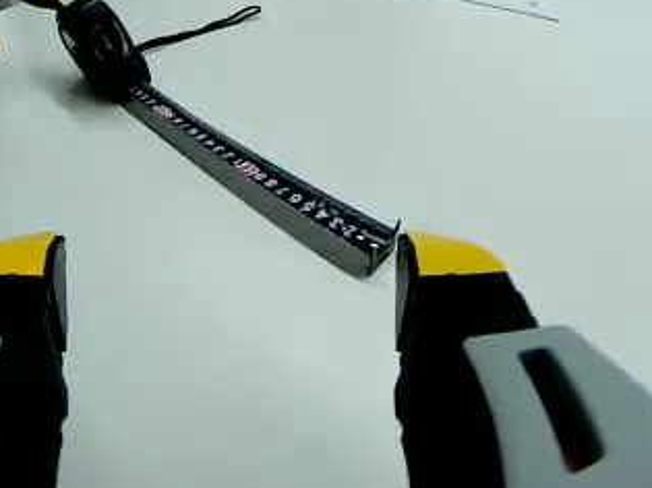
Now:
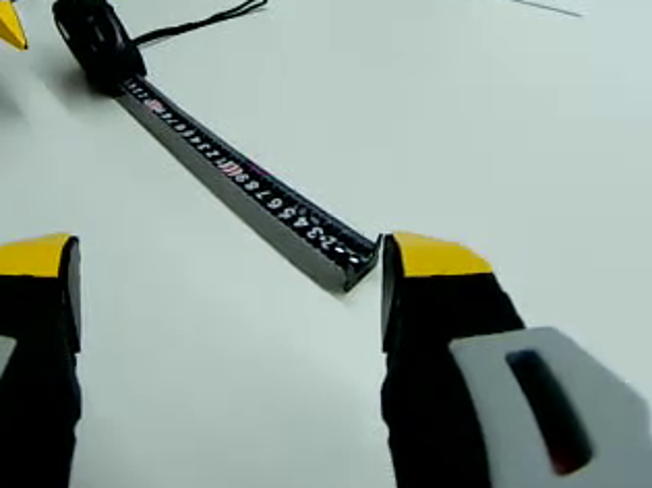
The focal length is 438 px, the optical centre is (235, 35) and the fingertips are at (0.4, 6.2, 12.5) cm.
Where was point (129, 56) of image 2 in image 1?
[134, 64]
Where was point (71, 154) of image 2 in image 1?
[78, 159]
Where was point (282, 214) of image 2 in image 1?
[303, 207]
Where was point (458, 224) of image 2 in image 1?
[465, 225]
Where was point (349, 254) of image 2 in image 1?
[370, 240]
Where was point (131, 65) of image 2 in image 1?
[136, 72]
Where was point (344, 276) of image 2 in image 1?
[367, 260]
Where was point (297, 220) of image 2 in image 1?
[317, 212]
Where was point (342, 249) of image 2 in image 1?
[363, 236]
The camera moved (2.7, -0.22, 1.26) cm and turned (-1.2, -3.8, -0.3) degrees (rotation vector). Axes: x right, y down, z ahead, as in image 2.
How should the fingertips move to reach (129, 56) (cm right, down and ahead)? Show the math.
Same point in image 1: (134, 64)
Lens distortion: small
With the camera's turn undone = (134, 64) rotated by (1.2, 3.8, 0.3) degrees = (164, 54)
Shift in x = 164 − 129 = 35 px
Pixels from centre = 164 − 235 = -71 px
Depth = (focal length × move right − pixels from centre × move ahead) / shift = (438 × 2.7 − (-71) × 1.26) / 35 = (1182.6 − (-89.46)) / 35 = 1272.06 / 35 = 36.3 cm
Right of the camera ≈ -9.0 cm
Down from the camera ≈ 1.8 cm
Offset = (right, down, depth) − fingertips = (-9.0, 1.8, 36.3) − (0.4, 6.2, 12.5) = (-9.4, -4.4, 23.8) cm
Would the fingertips close on that exact spot? no
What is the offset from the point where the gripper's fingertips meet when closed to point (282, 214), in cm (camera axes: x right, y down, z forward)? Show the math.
Same point in image 1: (303, 207)
Lens distortion: small
With the camera's turn undone = (303, 207) rotated by (1.2, 3.8, 0.3) degrees = (332, 199)
Shift in x = 332 − 282 = 50 px
Pixels from centre = 332 − 235 = 97 px
Depth = (focal length × move right − pixels from centre × move ahead) / shift = (438 × 2.7 − 97 × 1.26) / 50 = (1182.6 − 122.22) / 50 = 1060.38 / 50 = 21.2 cm
Right of the camera ≈ 2.4 cm
Down from the camera ≈ 9.3 cm
Offset = (right, down, depth) − fingertips = (2.4, 9.3, 21.2) − (0.4, 6.2, 12.5) = (2.0, 3.1, 8.7) cm
Would the fingertips close on that exact spot? no
